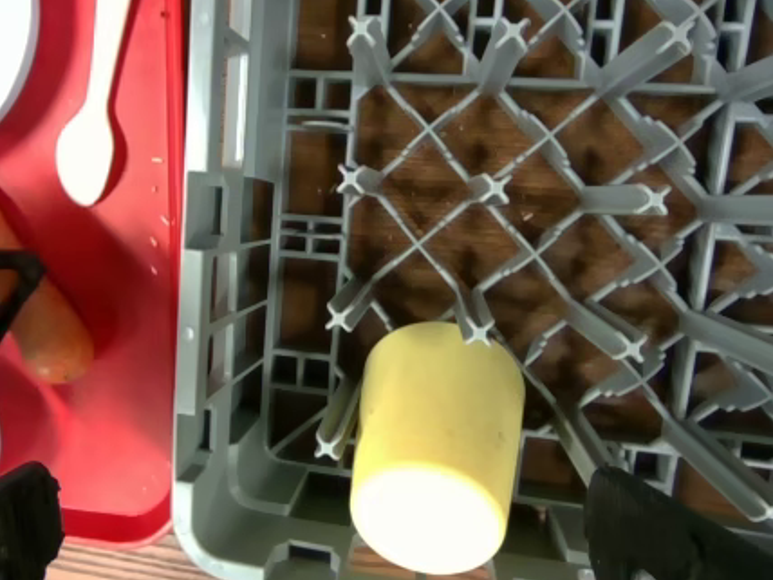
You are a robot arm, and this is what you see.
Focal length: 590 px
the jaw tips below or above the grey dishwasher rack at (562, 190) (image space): below
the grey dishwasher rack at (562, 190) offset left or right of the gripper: 12 cm to the right
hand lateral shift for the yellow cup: 4 cm to the right
